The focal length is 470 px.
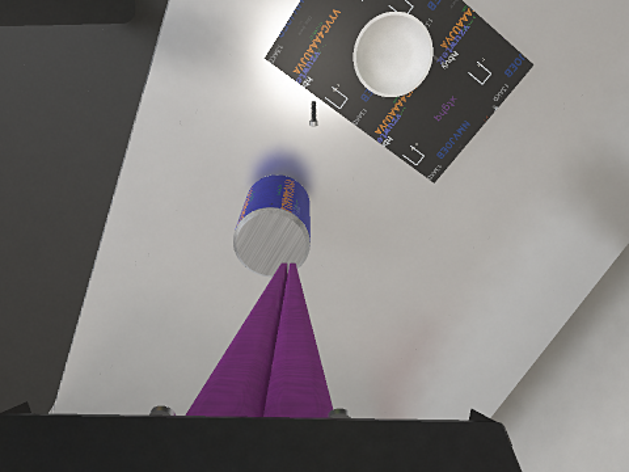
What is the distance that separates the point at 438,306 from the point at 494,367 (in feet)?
0.456

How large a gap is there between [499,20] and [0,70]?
1.363m

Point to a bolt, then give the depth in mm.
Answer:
(313, 114), 496 mm

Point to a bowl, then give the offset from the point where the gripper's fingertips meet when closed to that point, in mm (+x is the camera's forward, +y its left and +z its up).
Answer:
(392,54), offset (291, -88, 194)

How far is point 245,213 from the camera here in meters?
0.446

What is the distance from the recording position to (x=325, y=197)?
542 millimetres

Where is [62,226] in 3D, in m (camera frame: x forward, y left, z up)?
(1.501, 0.800, 0.031)

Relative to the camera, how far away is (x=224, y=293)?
59.5 cm

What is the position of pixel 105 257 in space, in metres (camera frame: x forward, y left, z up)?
(0.572, 0.253, -0.026)

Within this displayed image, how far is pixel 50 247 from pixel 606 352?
1548mm

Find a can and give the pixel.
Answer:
[273,226]

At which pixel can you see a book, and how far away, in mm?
(422,113), 494 mm

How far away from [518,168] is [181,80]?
38.3 centimetres

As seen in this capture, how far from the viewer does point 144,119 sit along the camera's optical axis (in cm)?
50.3

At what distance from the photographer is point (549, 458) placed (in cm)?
67.2

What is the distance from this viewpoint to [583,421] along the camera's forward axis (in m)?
0.640

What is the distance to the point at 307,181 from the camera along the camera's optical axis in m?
0.534

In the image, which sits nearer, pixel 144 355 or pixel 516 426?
pixel 144 355

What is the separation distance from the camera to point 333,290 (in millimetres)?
596
